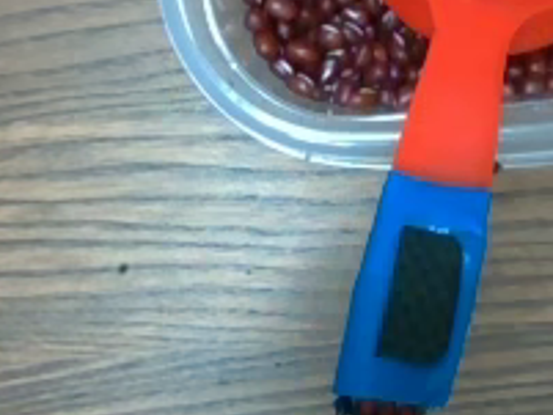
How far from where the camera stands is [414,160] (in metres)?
0.179

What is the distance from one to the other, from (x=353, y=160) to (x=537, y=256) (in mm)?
90

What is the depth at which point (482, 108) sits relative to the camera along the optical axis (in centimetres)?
18.2

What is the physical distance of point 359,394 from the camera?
0.166m

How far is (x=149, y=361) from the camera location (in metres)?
0.273

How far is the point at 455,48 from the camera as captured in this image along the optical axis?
0.188 m

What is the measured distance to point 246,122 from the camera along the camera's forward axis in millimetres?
193

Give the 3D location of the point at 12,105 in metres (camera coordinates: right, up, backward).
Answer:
(-0.078, 0.030, -0.275)

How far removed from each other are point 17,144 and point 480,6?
5.88 inches

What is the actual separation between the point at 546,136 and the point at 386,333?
2.19 inches

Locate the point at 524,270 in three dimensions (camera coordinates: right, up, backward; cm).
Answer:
(7.3, -1.9, -25.8)

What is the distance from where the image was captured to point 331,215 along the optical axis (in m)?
0.264

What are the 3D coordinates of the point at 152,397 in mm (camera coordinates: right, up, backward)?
(-37, -58, -274)

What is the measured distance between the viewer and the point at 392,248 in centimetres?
17.4

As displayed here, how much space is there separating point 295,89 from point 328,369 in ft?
0.290

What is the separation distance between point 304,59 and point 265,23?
0.013 metres

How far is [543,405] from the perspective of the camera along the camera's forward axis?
25.9cm
